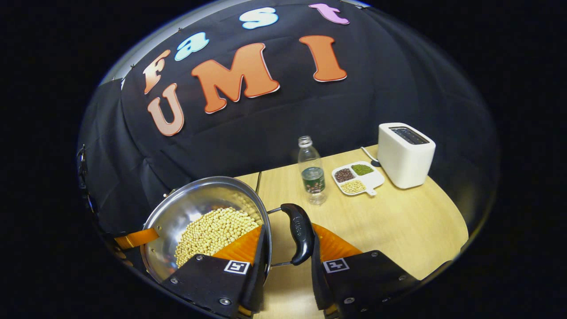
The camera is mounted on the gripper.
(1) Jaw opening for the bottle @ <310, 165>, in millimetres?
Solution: 58 mm
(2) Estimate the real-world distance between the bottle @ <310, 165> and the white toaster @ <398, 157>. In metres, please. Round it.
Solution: 0.27 m
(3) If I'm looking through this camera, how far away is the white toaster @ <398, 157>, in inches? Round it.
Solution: 12 in
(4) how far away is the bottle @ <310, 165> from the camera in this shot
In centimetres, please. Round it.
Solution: 35 cm
